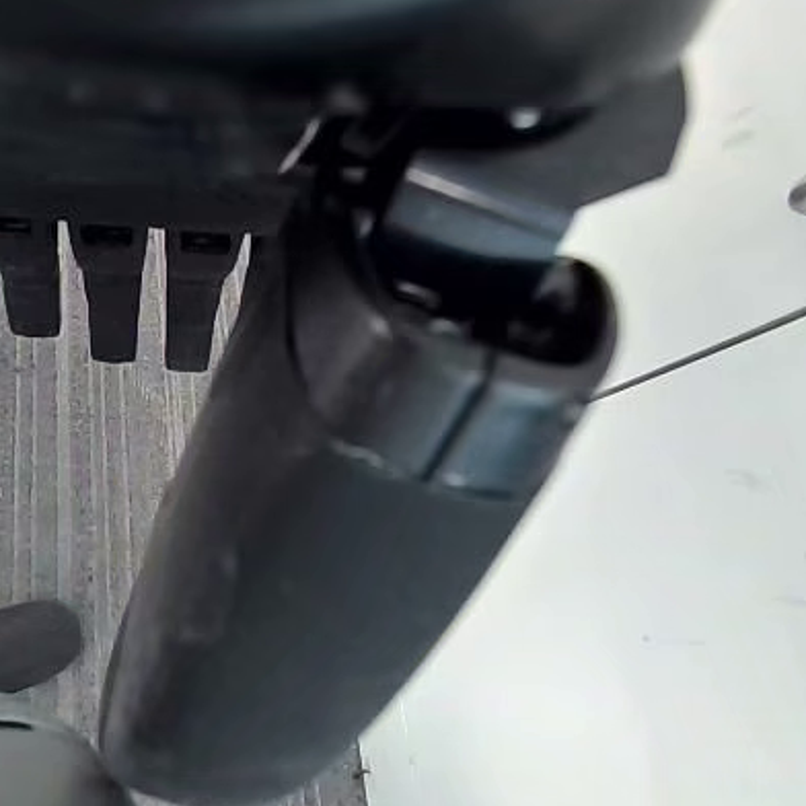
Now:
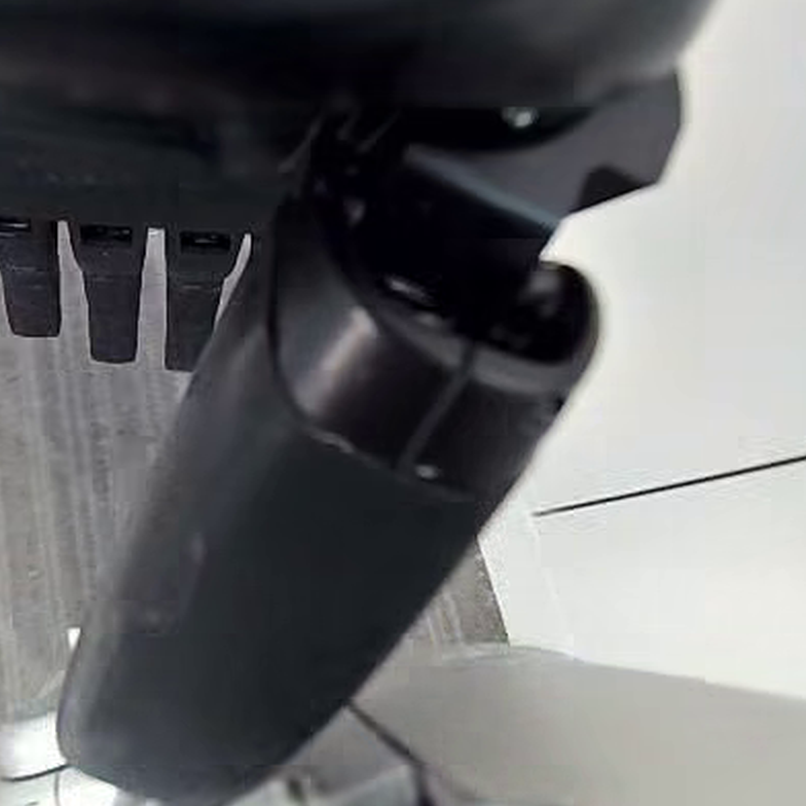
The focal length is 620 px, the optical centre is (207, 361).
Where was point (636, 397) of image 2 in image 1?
hidden
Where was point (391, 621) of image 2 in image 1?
on the gripper
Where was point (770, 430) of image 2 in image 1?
hidden
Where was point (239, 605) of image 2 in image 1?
on the gripper
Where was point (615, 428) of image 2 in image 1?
hidden
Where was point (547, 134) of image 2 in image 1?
on the gripper
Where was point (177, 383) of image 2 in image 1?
hidden
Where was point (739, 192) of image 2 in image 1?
hidden
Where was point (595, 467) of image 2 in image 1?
hidden
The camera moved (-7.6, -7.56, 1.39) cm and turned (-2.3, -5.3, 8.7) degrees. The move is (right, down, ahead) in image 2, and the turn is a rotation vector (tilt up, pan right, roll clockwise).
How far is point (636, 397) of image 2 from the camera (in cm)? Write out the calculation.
Same point in image 1: hidden, so can't triangulate
Estimated depth ≈ 43.6 cm
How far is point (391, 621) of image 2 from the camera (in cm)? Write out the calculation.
Same point in image 1: it moves with the camera, so can't triangulate
Estimated depth ≈ 6.5 cm
